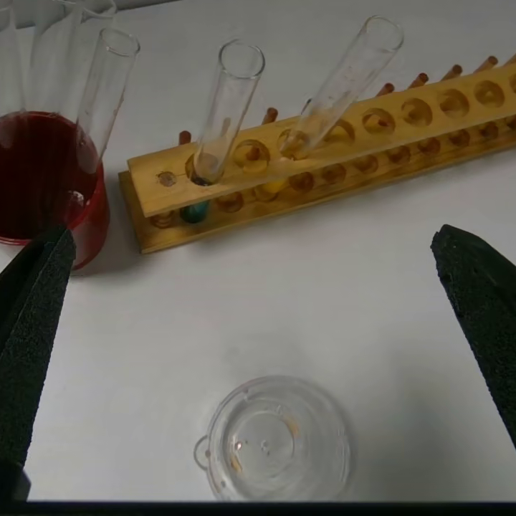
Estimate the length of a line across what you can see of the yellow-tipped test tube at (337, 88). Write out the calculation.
Real size: about 1.8 cm
Endpoints: (326, 80), (355, 100)
Apparent size = sqrt((355 - 326)^2 + (100 - 80)^2) = 35 px
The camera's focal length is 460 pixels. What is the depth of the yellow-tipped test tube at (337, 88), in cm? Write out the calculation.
Depth = focal length * real size / apparent size = 460 * 1.8 / 35 = 23.7 cm
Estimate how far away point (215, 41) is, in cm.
40.6
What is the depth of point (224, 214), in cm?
34.6
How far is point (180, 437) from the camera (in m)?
0.31
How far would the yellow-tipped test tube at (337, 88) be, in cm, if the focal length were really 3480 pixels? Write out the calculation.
Depth = focal length * real size / apparent size = 3480 * 1.8 / 35 = 179.0 cm
